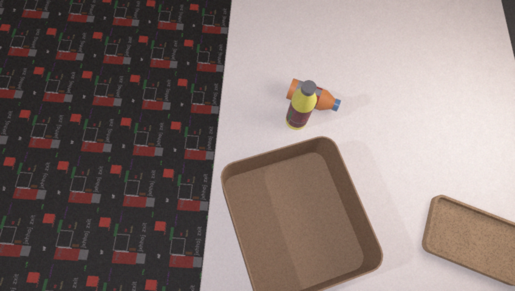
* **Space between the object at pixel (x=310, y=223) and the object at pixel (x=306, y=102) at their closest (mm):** 59 mm
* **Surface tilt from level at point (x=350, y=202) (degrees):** 90 degrees
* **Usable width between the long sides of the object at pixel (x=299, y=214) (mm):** 245 mm
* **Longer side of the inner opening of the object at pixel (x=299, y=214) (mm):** 274 mm
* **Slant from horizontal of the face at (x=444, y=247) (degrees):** 0 degrees
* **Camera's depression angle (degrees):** 70 degrees
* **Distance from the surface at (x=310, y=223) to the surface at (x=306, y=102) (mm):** 264 mm
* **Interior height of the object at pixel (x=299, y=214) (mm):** 98 mm
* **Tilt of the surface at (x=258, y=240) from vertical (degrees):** 90 degrees
